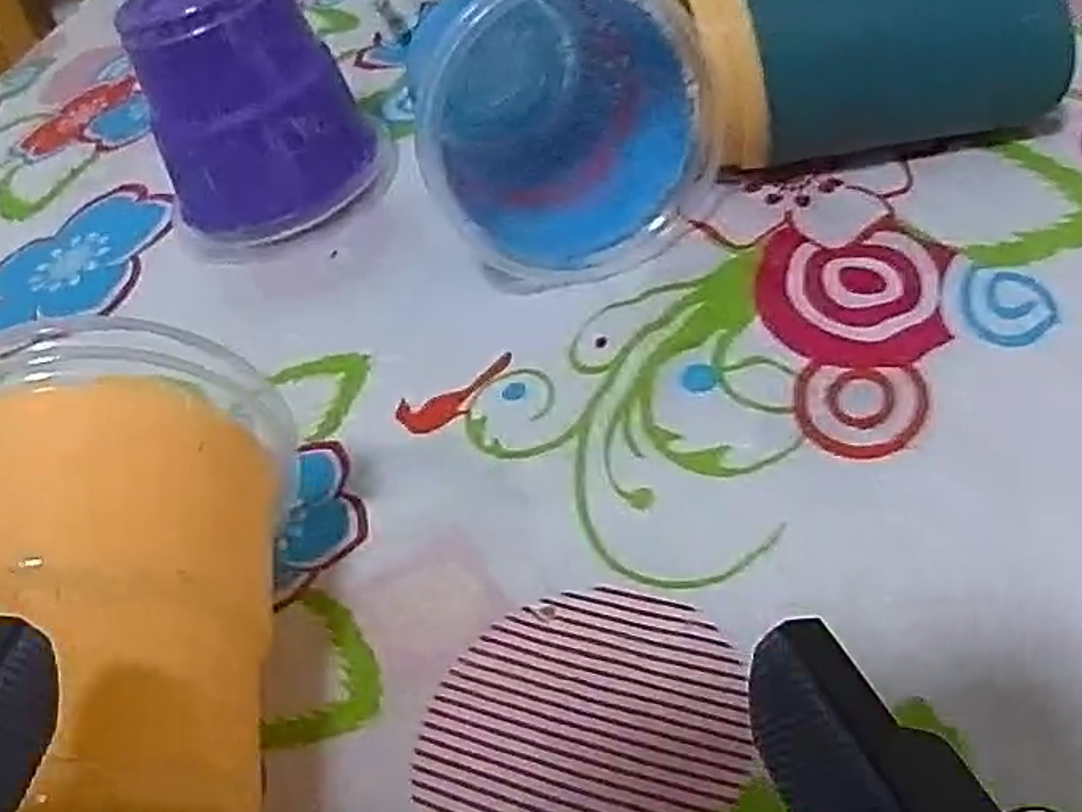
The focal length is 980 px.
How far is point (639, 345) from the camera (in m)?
0.22
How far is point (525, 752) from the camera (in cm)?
15.6
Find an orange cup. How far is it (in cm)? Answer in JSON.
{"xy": [104, 472], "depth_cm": 15.0}
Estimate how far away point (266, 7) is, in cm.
26.4
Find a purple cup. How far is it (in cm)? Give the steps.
Location: (262, 135)
Endpoints: (153, 126), (336, 64)
Apparent size = sqrt((336 - 153)^2 + (126 - 64)^2) = 193 px
Physical size: about 5.8 cm
Distance = focal length * physical size / apparent size = 980 * 5.8 / 193 = 29.5 cm
